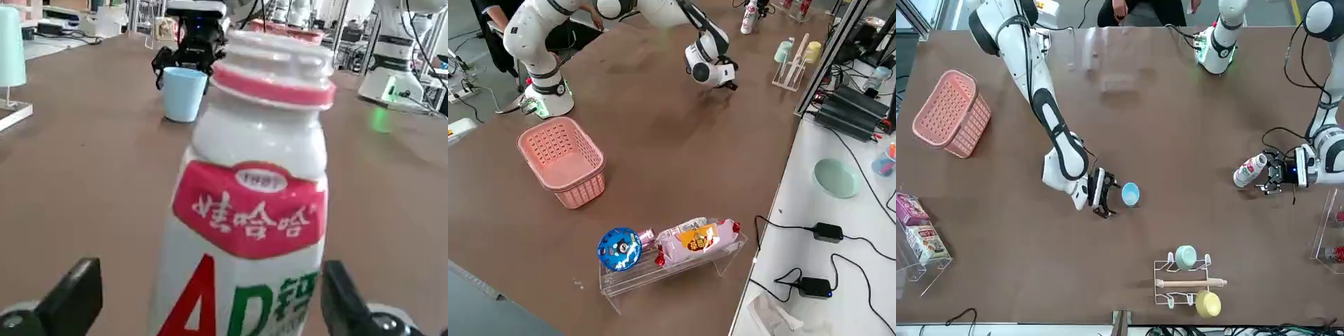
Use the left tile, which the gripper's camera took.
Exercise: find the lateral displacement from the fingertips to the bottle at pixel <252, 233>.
1.4cm right
